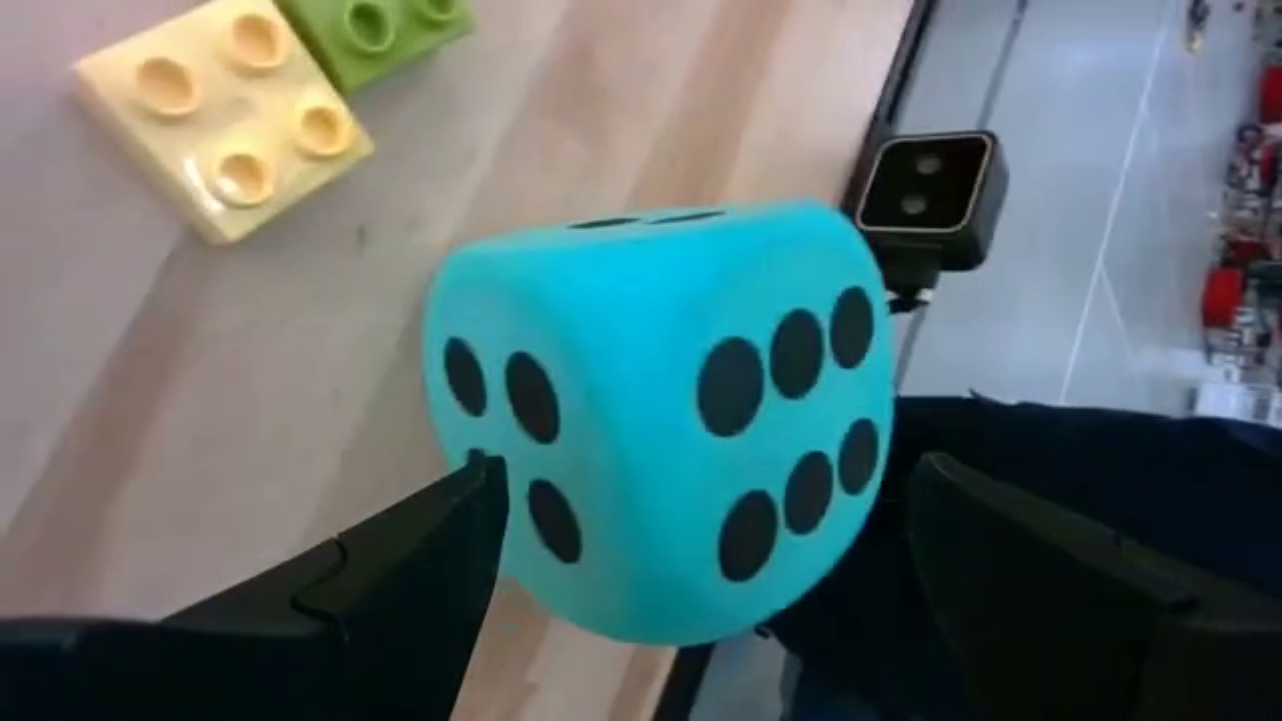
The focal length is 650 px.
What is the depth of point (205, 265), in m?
0.123
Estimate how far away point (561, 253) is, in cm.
11.2
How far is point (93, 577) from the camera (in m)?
0.118
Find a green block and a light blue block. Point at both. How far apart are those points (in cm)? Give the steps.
Green block: at (363, 37), depth ≈ 11.9 cm
Light blue block: at (611, 301), depth ≈ 10.2 cm
Difference in the image plane ≈ 6.9 cm
Depth difference = 11.9 − 10.2 = 1.7 cm
Distance = √(difference in the image plane² + depth difference²) = √(6.9² + 1.7²) = 7.1 cm
